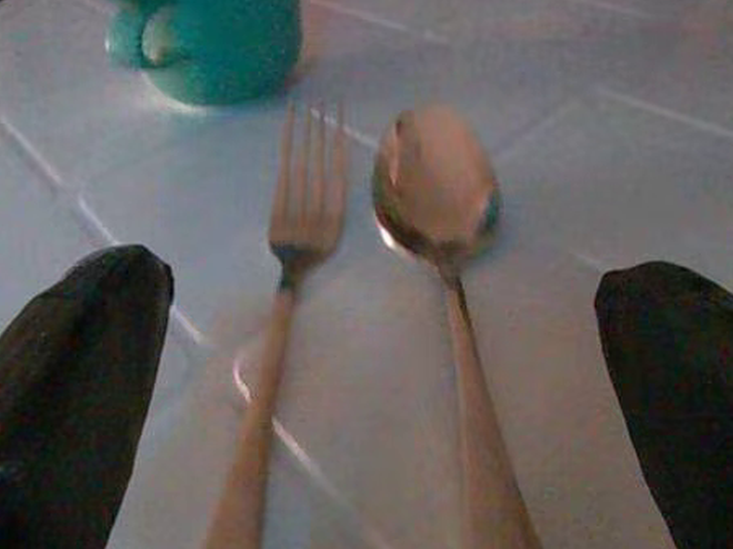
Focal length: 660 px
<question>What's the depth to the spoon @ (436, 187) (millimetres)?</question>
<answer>201 mm.</answer>
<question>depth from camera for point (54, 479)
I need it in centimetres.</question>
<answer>About 6.2 cm from the camera.</answer>
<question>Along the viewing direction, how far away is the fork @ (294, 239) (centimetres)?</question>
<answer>About 20.5 cm from the camera.</answer>
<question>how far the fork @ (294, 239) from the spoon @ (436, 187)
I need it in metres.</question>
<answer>Estimated: 0.046 m.</answer>
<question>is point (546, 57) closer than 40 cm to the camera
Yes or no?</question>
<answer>Yes.</answer>
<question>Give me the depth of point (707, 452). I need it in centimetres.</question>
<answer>I'd estimate 7.7 cm.</answer>
